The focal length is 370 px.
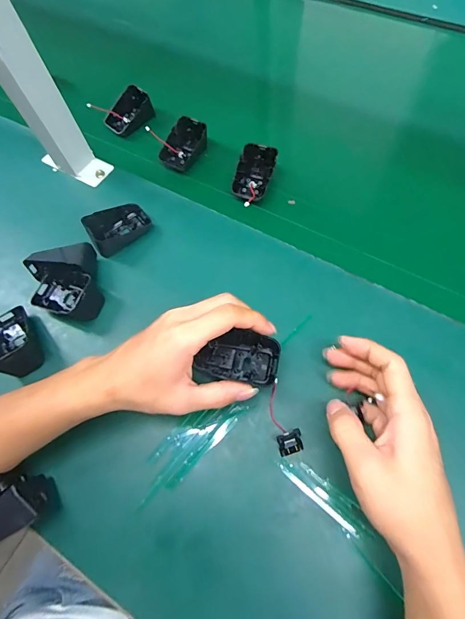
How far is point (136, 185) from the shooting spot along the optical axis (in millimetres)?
476

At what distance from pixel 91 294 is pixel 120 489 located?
191mm

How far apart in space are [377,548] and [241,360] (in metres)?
0.173

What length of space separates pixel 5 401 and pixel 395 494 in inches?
11.75

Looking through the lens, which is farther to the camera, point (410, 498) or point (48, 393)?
point (48, 393)

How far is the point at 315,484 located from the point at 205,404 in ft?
0.389

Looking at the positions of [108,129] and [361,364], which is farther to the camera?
[108,129]

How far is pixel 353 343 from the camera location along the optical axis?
0.312 metres

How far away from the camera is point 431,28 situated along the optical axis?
563 mm

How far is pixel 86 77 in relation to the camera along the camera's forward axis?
24.46 inches

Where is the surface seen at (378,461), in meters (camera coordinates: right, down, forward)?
(0.093, 0.093, 0.250)

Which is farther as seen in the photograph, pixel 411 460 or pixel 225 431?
pixel 225 431

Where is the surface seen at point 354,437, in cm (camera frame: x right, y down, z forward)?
(8.2, 8.3, 26.4)

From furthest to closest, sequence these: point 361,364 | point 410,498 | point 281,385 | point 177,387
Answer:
1. point 281,385
2. point 361,364
3. point 177,387
4. point 410,498

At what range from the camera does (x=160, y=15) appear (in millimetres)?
644

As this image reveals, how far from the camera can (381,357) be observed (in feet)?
0.973

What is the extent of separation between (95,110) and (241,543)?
551 mm

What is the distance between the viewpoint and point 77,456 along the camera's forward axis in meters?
0.362

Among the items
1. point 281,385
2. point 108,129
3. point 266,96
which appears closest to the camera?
point 281,385

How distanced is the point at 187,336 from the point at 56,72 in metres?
0.607

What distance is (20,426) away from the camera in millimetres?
303

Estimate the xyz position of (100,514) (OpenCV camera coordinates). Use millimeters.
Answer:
(-108, 164, 338)

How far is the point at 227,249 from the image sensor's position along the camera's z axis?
0.441 meters
